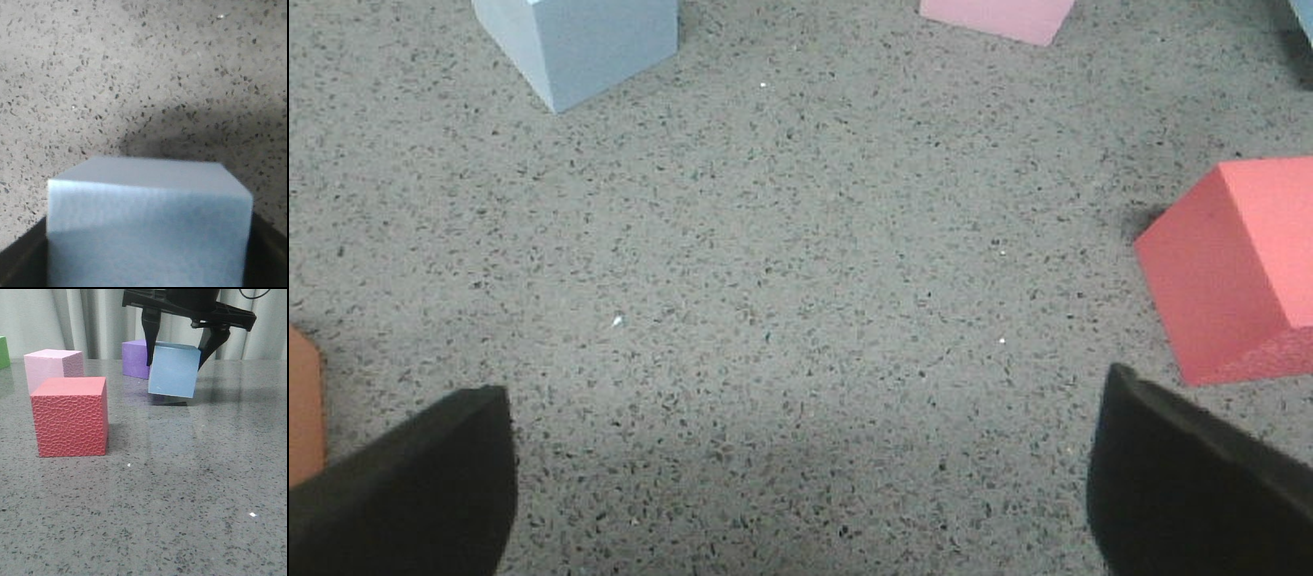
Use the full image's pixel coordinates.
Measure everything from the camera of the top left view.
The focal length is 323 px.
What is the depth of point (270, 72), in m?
0.16
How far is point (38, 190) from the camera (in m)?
0.18
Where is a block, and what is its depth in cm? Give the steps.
Position in the image: (148, 222)
Opposite edges: (47, 232), (249, 232)
Size in pixels = 249 - 47 = 202 px
Physical size ≈ 5.6 cm
Distance from the camera = focal length · physical size / size in pixels = 323 · 5.6 / 202 = 9.0 cm
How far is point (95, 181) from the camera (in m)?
0.09
